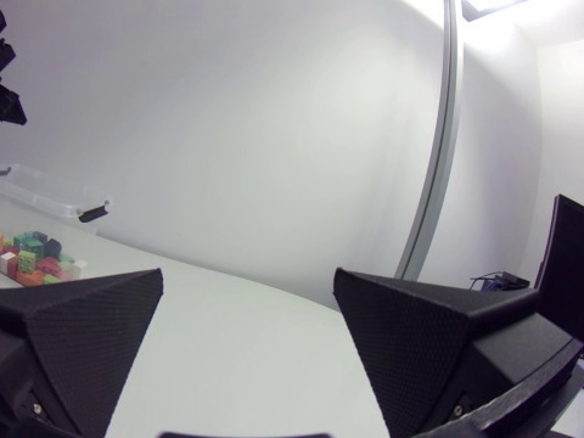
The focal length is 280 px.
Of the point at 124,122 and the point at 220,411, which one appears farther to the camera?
the point at 124,122

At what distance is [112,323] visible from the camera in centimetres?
6.0

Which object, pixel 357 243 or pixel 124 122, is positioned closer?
pixel 124 122

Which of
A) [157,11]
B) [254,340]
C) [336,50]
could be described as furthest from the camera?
[336,50]

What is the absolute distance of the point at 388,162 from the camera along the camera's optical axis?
0.909 metres

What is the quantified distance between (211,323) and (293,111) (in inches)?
24.52

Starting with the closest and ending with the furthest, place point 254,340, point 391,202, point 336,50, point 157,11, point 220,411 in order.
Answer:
1. point 220,411
2. point 254,340
3. point 157,11
4. point 336,50
5. point 391,202

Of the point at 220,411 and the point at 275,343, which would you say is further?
the point at 275,343

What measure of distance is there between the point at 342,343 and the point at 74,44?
1.157 meters

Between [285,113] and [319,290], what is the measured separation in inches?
22.81

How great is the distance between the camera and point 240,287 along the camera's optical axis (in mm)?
724

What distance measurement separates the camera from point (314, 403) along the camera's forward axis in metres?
0.355

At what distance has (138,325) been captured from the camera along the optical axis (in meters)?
0.075

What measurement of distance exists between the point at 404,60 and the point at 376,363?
1.098 meters

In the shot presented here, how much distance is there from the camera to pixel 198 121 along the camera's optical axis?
2.345 feet

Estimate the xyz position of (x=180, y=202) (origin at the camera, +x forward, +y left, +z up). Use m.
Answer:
(0.741, 0.315, 0.045)

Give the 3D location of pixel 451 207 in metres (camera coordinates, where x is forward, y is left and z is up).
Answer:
(1.041, -0.687, 0.040)

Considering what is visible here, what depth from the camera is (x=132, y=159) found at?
0.679 m

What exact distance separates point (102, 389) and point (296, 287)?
862 mm

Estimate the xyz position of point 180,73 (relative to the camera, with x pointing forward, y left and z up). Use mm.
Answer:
(672, 310, 421)

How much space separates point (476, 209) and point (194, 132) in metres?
1.233

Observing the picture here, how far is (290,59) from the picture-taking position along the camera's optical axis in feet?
2.474

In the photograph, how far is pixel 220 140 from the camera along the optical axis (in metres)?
0.743
